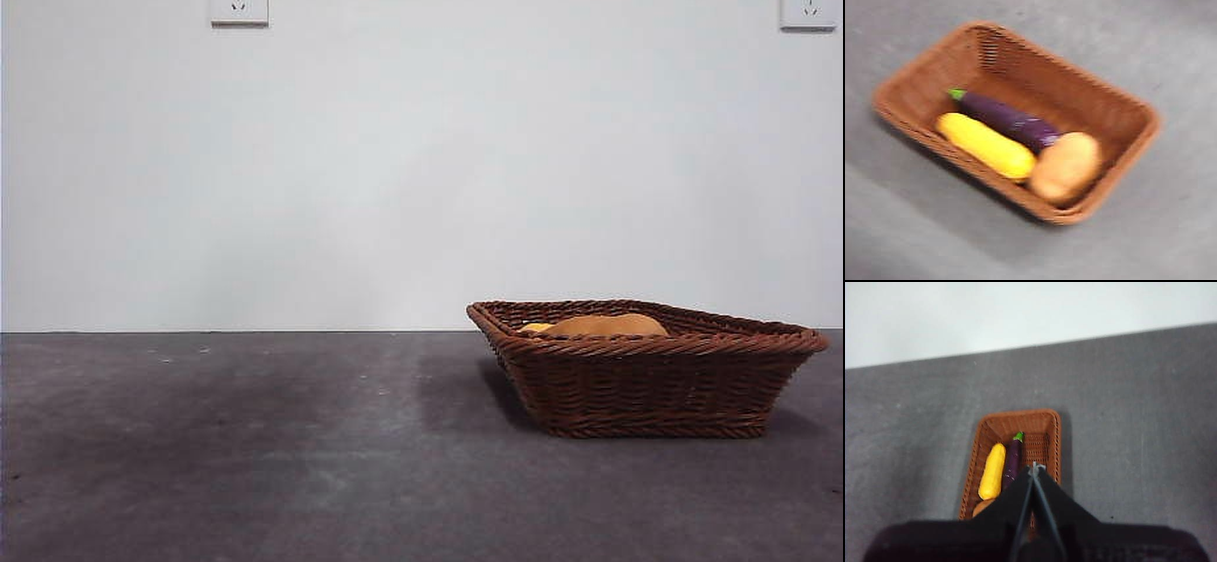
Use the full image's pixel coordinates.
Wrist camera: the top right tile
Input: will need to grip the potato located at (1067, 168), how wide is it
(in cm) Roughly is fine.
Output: 6 centimetres
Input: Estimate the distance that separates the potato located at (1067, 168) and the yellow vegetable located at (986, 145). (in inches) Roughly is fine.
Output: 4 inches
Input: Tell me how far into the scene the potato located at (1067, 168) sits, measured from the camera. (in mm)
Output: 579 millimetres
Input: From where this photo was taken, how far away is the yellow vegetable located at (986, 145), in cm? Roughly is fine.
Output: 60 centimetres
